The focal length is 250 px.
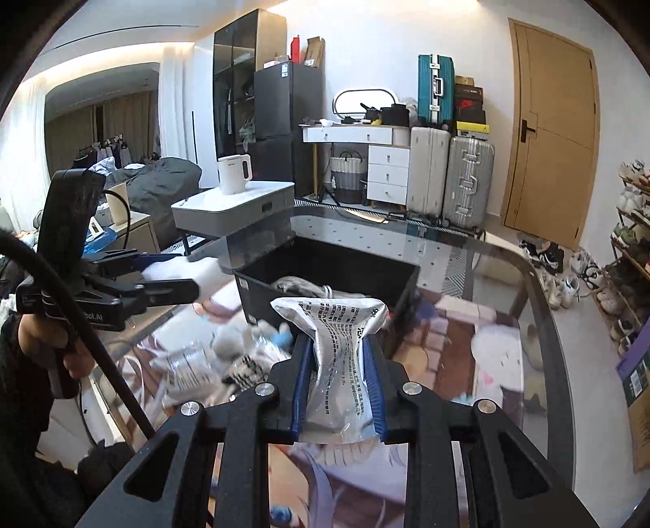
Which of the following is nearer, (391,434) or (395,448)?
(391,434)

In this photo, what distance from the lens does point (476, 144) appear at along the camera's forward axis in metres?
1.378

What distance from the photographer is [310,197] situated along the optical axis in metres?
2.407

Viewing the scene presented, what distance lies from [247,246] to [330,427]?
0.477 m

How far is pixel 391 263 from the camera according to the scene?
29.2 cm

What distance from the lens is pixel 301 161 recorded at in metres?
2.213

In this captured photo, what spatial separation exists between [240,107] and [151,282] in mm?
3055

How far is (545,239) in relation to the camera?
1.776m

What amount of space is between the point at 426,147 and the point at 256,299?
1.839 m

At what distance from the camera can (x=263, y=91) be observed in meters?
1.875

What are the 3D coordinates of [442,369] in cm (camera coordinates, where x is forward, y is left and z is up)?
(24.2, -11.4, -9.6)

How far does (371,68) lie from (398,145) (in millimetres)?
991

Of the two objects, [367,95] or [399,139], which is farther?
[367,95]

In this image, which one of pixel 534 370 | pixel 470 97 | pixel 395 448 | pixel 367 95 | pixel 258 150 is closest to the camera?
pixel 395 448

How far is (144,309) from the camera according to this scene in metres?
0.133

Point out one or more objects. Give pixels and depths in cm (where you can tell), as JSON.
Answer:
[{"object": "clear printed plastic bag", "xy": [337, 358]}, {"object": "foam block", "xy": [209, 274], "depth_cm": 18.4}]

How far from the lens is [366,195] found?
2127mm

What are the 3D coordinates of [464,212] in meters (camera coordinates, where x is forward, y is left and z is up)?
(1.675, -0.974, 0.529)
